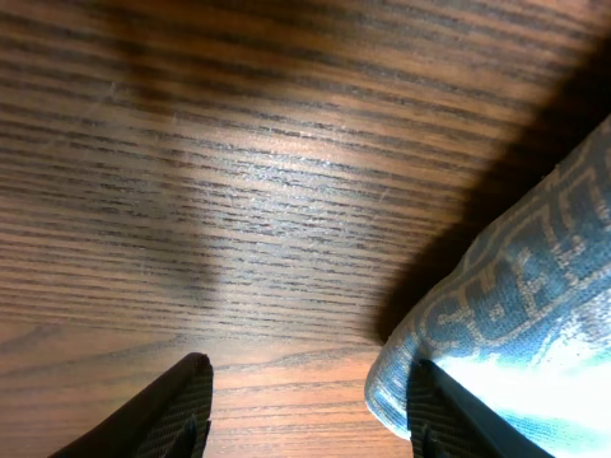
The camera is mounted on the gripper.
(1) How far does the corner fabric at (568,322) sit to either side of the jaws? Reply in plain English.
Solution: Approximately 5.2 cm right.
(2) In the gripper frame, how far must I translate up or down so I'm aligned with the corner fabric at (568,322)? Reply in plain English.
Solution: Go 1.9 cm up.
